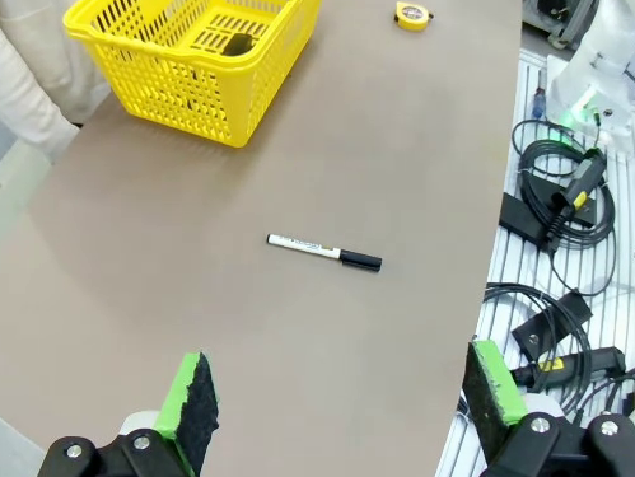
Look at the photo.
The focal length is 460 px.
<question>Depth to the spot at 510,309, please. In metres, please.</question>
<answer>0.680 m.</answer>
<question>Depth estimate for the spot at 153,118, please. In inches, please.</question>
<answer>23.2 in or so.</answer>
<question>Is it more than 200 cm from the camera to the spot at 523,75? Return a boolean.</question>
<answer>False</answer>
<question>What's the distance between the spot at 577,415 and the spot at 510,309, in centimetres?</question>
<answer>20.0 cm</answer>
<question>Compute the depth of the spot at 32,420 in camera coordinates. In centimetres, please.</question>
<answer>42.3 cm or so.</answer>
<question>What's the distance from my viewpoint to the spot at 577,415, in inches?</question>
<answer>I'd estimate 22.0 in.</answer>
